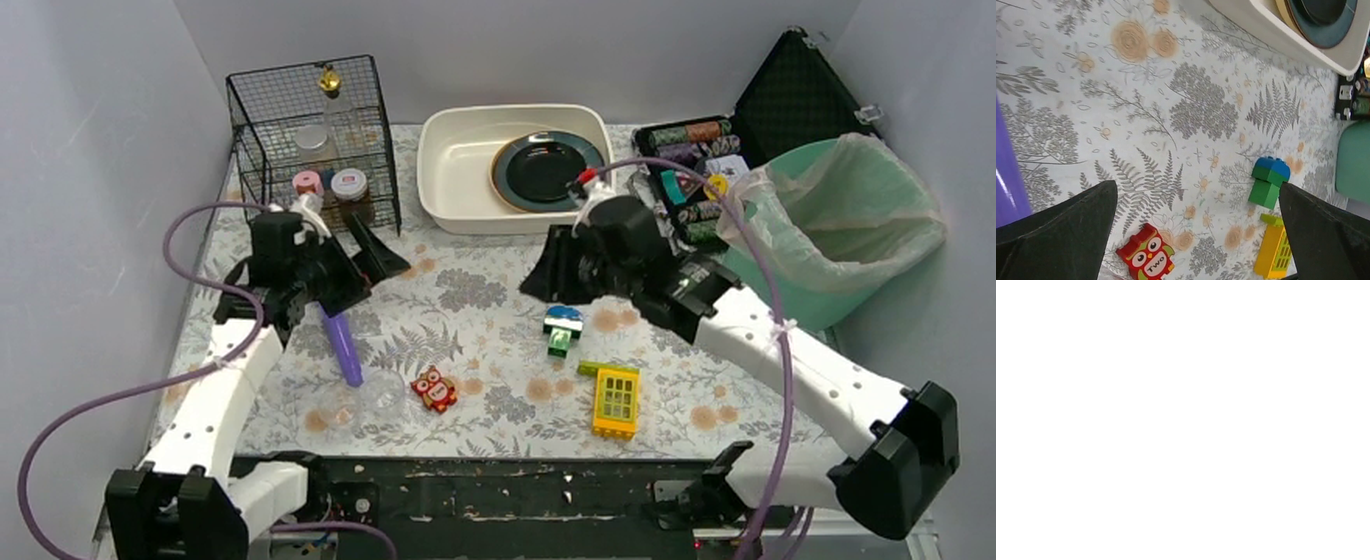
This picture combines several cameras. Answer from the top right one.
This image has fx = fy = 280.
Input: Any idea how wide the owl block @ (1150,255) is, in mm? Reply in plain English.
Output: Side to side, the width of the owl block @ (1150,255) is about 52 millimeters.
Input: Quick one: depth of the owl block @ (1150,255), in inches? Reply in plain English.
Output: The depth of the owl block @ (1150,255) is 12.6 inches.
